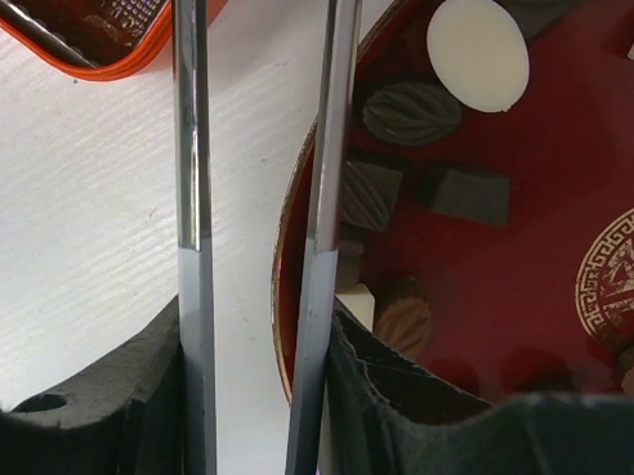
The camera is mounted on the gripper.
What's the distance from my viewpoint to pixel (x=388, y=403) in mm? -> 74
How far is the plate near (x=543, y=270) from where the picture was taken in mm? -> 221
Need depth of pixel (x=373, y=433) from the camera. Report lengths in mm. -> 67
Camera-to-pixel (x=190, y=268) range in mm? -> 95
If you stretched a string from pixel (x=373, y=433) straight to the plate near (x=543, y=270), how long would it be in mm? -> 173
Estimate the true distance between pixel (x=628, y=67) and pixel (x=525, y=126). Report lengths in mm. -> 37
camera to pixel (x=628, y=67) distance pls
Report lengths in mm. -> 197
